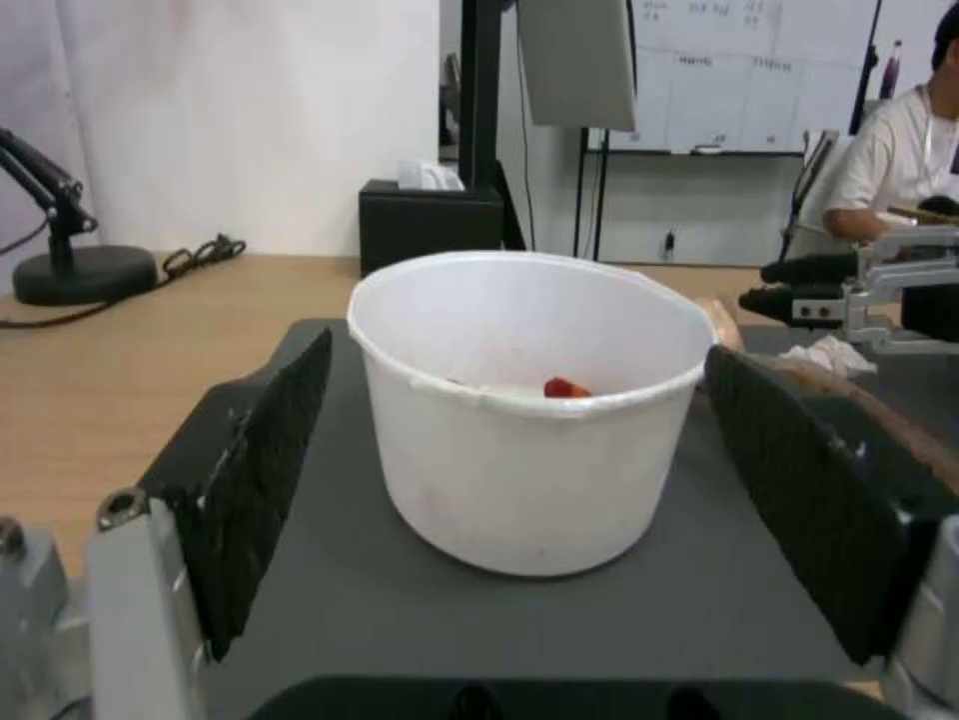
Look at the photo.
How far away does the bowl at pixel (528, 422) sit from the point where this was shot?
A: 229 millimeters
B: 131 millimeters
A: 229 millimeters

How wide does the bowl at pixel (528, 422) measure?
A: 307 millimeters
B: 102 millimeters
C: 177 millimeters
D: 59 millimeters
C: 177 millimeters

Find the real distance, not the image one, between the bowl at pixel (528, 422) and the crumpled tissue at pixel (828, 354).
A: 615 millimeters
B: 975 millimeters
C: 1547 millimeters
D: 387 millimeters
D: 387 millimeters

